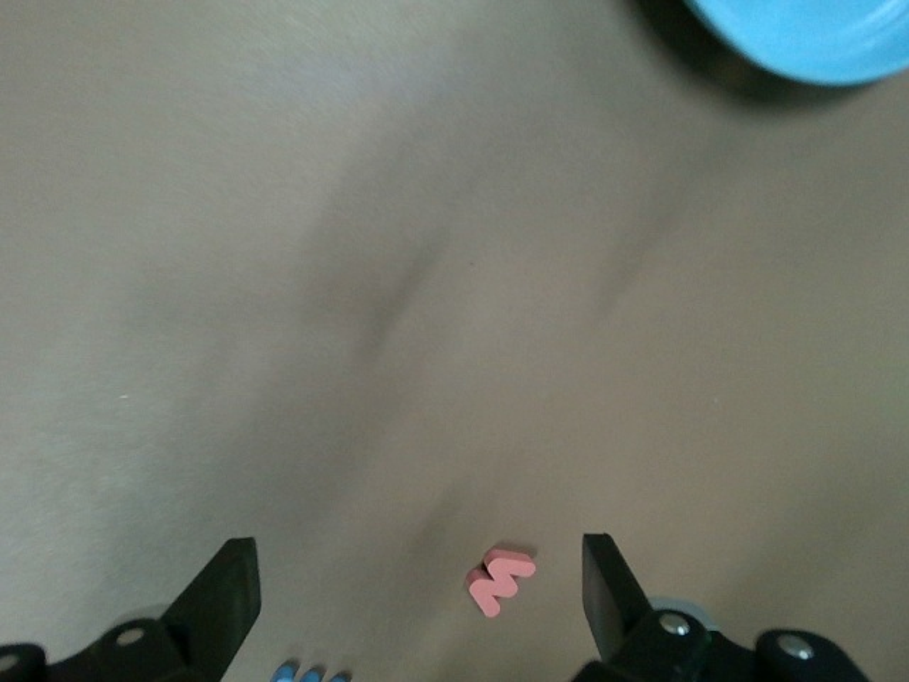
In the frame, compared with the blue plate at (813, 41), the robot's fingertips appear lower.
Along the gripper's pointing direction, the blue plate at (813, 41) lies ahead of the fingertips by 8.4 cm.
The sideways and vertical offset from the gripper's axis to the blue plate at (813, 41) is 16.0 cm right and 17.7 cm up.
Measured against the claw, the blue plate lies right.
